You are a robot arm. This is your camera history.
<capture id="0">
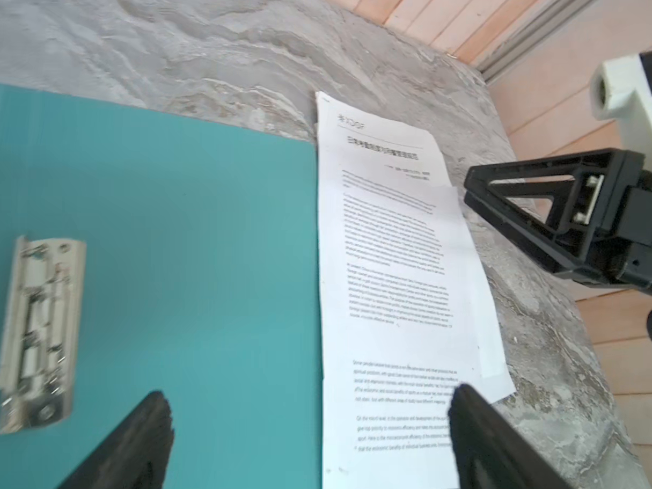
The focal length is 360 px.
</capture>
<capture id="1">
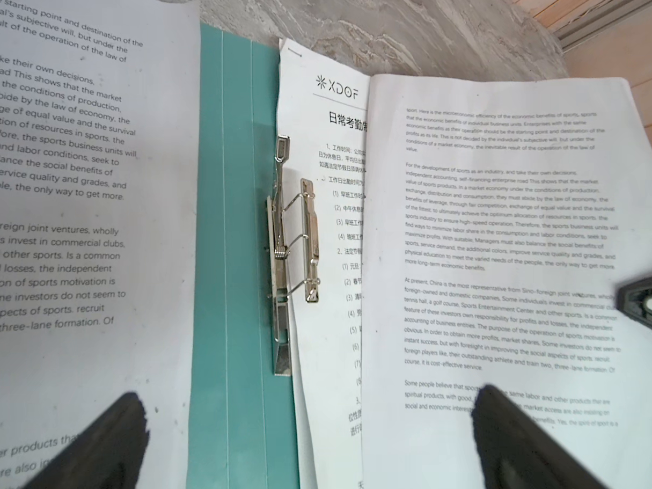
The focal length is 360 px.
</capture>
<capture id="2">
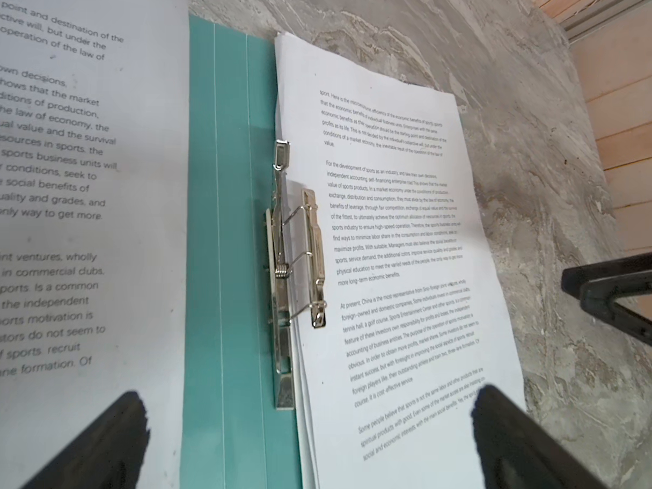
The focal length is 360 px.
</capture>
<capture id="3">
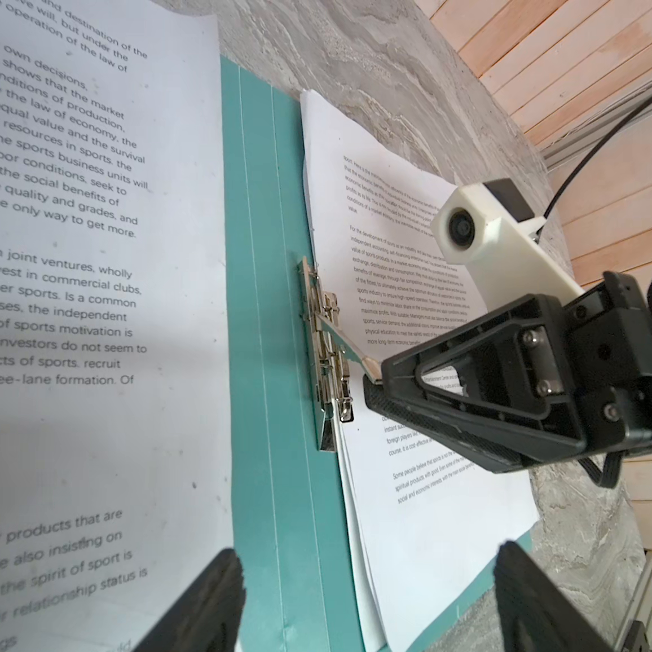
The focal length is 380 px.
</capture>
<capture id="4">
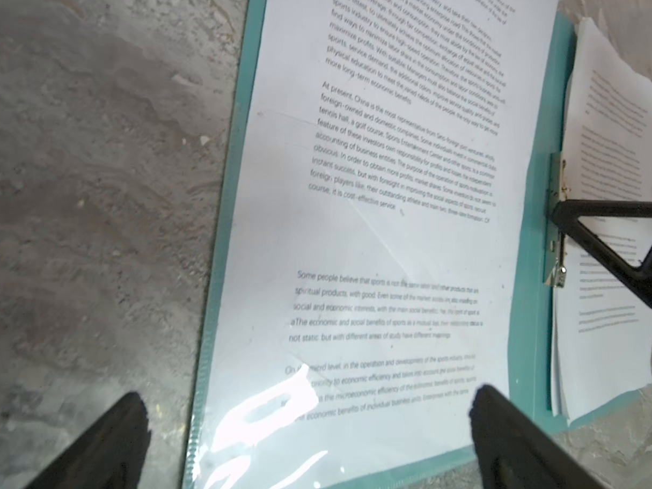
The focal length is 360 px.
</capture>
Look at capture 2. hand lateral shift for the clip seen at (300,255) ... left by 3 millimeters
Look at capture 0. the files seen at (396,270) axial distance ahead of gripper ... 246 millimeters
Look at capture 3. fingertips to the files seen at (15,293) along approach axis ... 56 millimeters
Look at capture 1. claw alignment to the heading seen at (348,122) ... right by 34 millimeters, then up by 12 millimeters
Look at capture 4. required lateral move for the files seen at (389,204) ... right
